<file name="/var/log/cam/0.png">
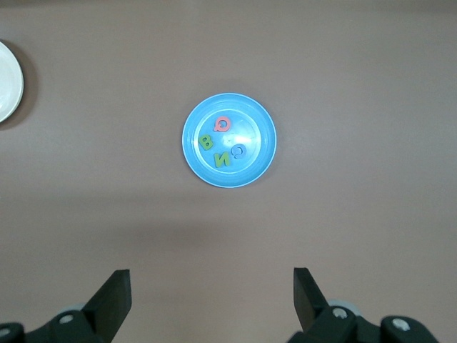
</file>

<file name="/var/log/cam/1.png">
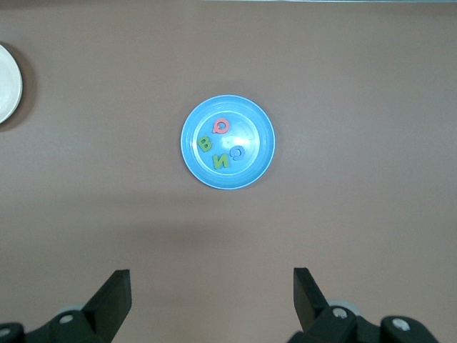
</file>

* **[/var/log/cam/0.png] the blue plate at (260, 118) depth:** 58.6 centimeters
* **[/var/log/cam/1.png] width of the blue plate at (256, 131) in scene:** 19.9 centimeters
